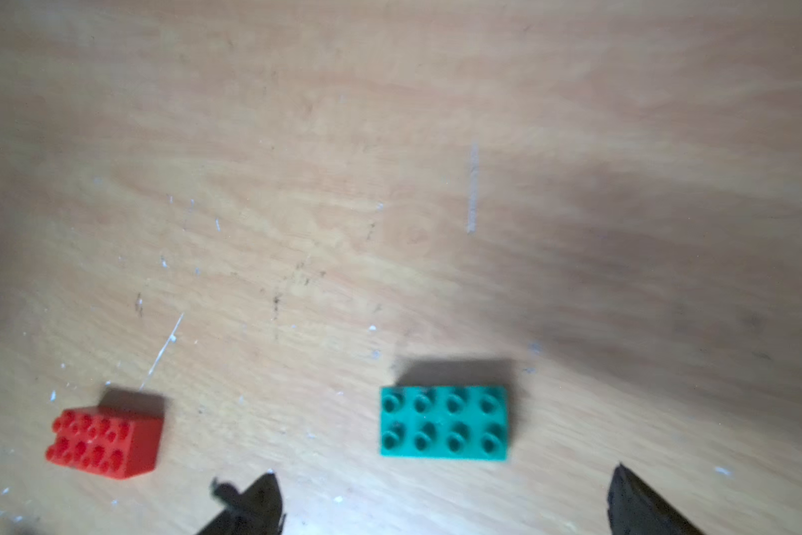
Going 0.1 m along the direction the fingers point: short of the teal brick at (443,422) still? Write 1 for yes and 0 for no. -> 0
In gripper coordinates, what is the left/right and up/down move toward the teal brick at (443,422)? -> right by 0.002 m / down by 0.033 m
